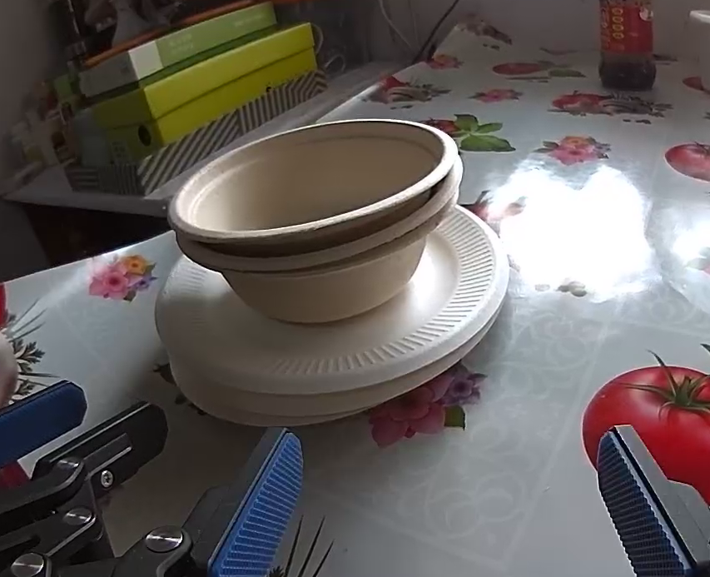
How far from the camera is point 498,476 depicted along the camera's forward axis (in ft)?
0.543

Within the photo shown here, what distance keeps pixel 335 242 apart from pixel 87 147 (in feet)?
1.913

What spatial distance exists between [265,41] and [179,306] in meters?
0.475

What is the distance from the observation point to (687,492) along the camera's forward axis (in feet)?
0.249

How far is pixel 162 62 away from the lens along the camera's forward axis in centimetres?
52.5

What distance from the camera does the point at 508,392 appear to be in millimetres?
194

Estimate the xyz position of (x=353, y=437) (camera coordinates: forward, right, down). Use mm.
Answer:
(197, -2, 59)

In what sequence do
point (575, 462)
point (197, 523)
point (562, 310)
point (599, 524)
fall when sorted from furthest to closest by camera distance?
point (562, 310) > point (575, 462) > point (599, 524) > point (197, 523)

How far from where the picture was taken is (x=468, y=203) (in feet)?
1.067

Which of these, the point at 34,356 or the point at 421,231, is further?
the point at 34,356

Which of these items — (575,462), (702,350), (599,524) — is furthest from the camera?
(702,350)

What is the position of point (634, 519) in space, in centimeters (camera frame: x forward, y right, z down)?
(8.3, 5.3, 4.6)

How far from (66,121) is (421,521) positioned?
3.049 feet

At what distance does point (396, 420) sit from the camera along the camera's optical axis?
0.652ft

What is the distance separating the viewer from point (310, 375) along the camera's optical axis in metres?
0.190

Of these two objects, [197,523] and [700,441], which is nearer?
[197,523]

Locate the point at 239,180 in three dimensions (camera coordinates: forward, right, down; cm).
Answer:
(26.4, -6.2, -5.7)

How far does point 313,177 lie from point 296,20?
0.500m

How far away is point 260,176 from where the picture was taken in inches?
10.69

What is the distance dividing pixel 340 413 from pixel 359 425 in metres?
0.015

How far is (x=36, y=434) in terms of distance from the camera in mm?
163

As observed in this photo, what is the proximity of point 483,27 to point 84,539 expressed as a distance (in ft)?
2.543

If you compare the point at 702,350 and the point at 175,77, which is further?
the point at 175,77
